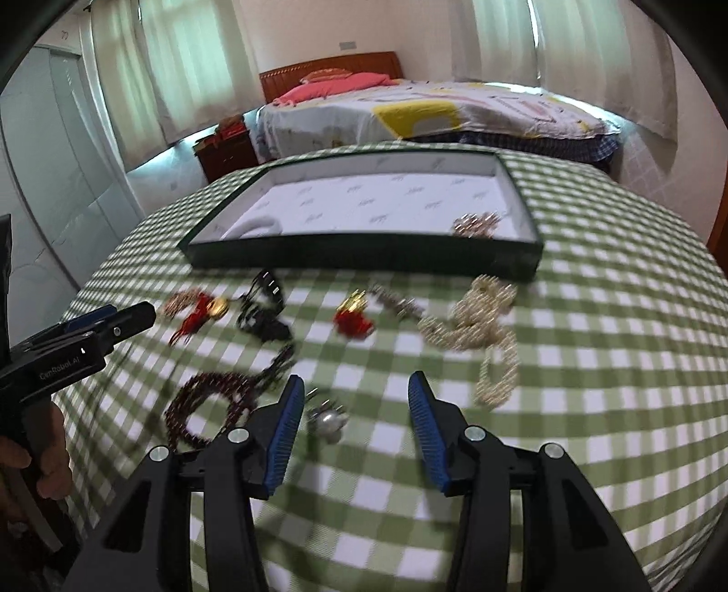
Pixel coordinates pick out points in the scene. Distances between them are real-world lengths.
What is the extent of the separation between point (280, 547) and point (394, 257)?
18.7cm

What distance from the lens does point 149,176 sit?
1769mm

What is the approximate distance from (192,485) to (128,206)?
9.030 ft

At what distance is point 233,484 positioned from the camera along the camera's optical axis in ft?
0.183

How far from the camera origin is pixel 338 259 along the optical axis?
0.677 feet

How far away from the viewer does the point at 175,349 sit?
19.2 centimetres

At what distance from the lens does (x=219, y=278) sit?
246 mm

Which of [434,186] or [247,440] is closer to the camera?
[247,440]

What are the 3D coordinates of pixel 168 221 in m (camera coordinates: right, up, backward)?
(-0.372, 0.184, -0.444)

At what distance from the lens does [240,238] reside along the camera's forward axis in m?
0.214

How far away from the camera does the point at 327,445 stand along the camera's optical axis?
0.415ft

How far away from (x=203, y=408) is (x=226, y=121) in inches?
92.76

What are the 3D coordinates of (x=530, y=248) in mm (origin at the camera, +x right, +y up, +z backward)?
(112, 41, -149)

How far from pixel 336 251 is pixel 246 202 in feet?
0.732

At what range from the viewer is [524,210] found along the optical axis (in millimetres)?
185

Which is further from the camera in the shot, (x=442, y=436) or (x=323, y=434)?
(x=323, y=434)

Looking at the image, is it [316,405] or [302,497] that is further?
[316,405]

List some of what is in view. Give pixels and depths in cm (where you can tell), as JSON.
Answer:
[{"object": "gold charm", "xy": [218, 308], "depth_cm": 20.7}, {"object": "pearl necklace", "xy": [482, 333]}, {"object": "dark green tray", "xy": [364, 260], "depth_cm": 20.0}]
